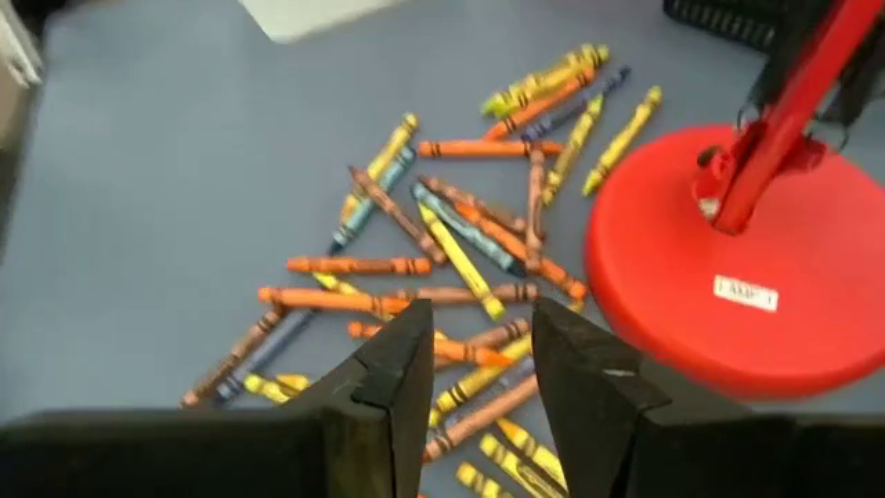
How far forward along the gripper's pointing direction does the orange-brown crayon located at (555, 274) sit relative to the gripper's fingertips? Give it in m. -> Roughly 0.130 meters.
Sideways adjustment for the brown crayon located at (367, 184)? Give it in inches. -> Left by 2.3 inches.
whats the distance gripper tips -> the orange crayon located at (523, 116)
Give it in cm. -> Roughly 22.2 centimeters.
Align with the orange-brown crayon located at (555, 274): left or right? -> Right.
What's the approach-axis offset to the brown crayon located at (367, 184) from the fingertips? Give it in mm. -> Roughly 183 millimeters.
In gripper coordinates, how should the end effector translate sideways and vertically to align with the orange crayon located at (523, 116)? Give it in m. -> Right by 0.042 meters and up by 0.033 meters.
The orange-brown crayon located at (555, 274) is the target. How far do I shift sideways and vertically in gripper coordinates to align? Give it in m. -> Right by 0.050 meters and down by 0.044 meters.
